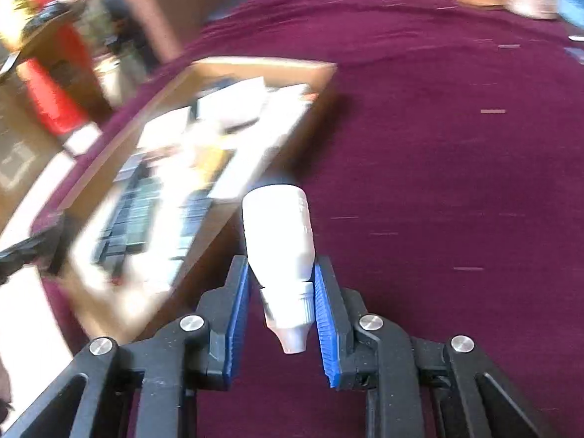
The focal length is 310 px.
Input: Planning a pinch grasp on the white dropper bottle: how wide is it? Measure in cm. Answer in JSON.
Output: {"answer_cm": 2.3}
